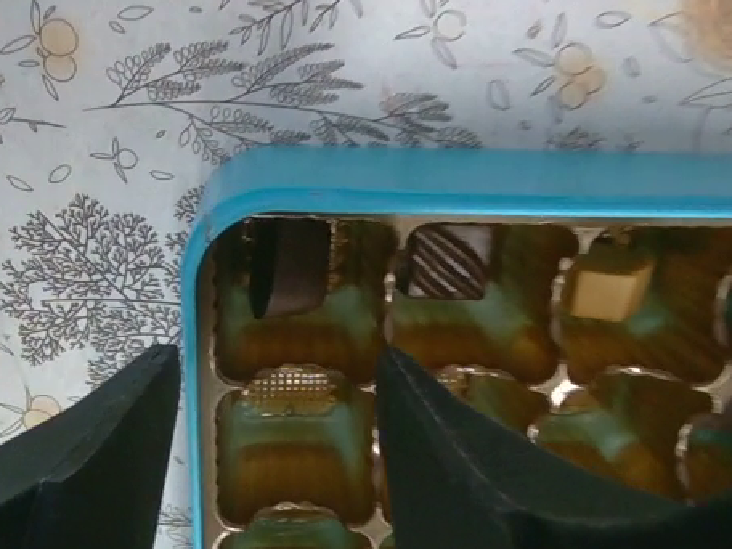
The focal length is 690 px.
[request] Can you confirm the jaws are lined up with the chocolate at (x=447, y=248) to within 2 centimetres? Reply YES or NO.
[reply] NO
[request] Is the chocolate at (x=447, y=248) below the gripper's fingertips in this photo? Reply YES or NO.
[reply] NO
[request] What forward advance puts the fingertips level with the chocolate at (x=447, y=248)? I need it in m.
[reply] 0.040 metres
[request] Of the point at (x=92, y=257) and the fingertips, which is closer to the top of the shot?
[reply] the point at (x=92, y=257)
